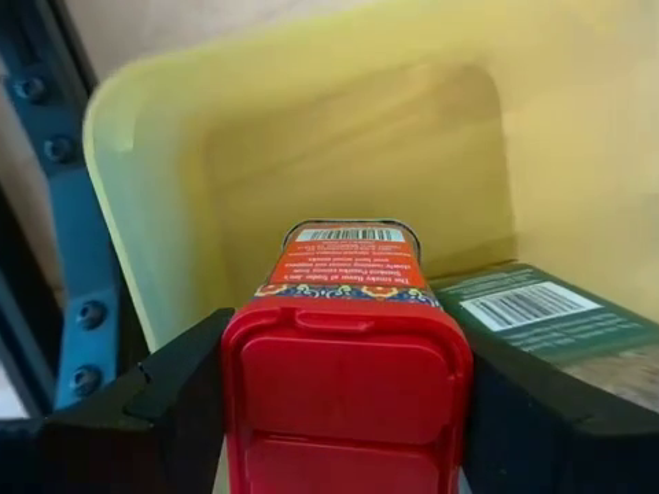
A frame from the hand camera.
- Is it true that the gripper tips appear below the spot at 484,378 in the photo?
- No.
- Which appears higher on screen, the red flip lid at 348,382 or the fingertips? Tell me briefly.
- In the 2D image, the fingertips appear higher than the red flip lid at 348,382.
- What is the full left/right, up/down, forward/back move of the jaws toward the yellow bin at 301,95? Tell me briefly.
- That's 0.7 centimeters to the left, 5.3 centimeters up and 7.4 centimeters forward.
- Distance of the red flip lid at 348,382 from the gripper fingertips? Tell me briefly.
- roughly 3.1 centimeters
